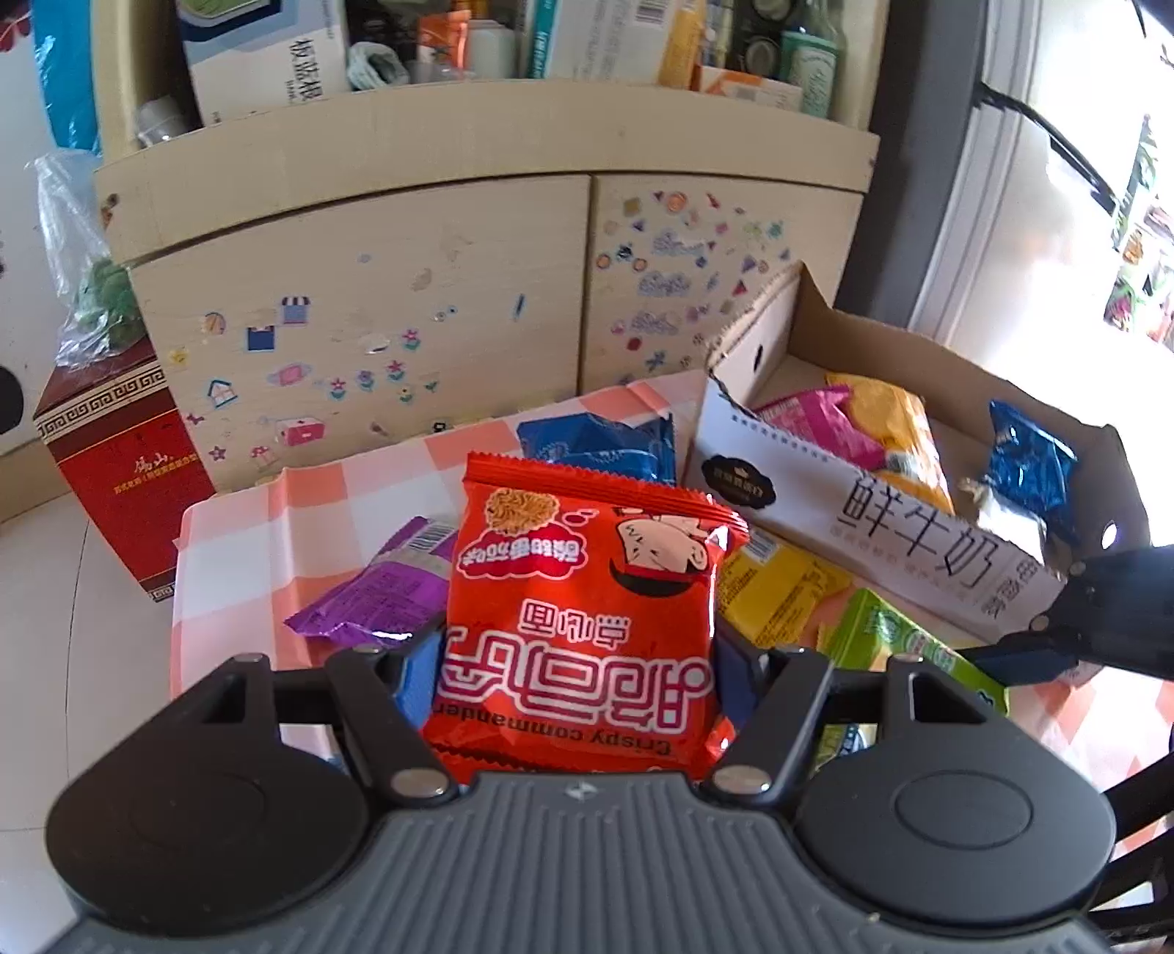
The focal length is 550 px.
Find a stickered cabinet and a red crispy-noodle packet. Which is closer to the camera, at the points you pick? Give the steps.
Stickered cabinet: at (366, 293), depth ~ 27.0 cm
Red crispy-noodle packet: at (587, 609), depth ~ 12.8 cm
Depths: 12.8 < 27.0
Closer: red crispy-noodle packet
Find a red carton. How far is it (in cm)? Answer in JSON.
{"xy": [124, 470], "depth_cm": 40.5}
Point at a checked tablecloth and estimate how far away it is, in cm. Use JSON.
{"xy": [243, 543], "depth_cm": 26.3}
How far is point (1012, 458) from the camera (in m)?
0.271
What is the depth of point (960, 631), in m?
0.230
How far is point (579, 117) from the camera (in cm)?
25.0
